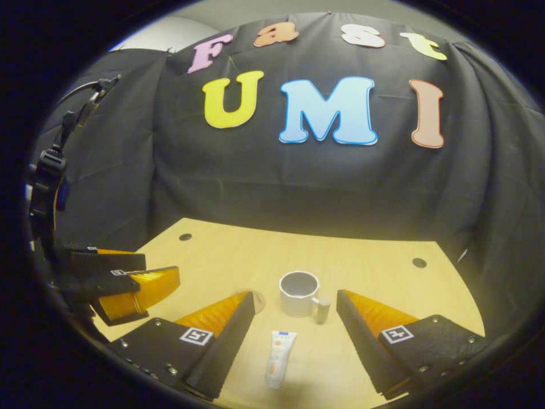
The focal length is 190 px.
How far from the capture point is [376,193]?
20.59 inches

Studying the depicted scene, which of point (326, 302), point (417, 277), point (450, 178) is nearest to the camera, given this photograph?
point (326, 302)

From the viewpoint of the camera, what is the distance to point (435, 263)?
0.349 metres

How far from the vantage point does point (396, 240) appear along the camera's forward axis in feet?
1.813

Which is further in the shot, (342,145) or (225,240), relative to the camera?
(225,240)

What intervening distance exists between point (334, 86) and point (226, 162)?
0.504 m

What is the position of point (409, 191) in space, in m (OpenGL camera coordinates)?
(0.452, 0.055, -0.482)

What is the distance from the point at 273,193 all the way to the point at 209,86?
60.7 cm

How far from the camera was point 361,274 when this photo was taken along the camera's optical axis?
0.394 m

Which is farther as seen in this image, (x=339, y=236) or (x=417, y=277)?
(x=339, y=236)

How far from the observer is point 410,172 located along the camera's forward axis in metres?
0.461

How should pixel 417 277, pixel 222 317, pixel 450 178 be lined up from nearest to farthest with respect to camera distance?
pixel 222 317 → pixel 417 277 → pixel 450 178

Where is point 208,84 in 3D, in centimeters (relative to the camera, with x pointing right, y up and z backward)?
(-30.2, 58.1, -58.4)

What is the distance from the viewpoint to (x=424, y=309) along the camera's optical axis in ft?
0.739

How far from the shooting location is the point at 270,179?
0.637 metres

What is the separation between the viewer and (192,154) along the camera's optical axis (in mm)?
717

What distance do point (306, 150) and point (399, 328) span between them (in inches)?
22.68

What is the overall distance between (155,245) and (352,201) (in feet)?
2.322

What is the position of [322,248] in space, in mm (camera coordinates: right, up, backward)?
(148, -152, -521)

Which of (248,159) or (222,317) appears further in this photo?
(248,159)

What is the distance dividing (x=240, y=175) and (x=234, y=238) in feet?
0.875

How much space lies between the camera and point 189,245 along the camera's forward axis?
1.806 ft

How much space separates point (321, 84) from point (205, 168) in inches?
22.61
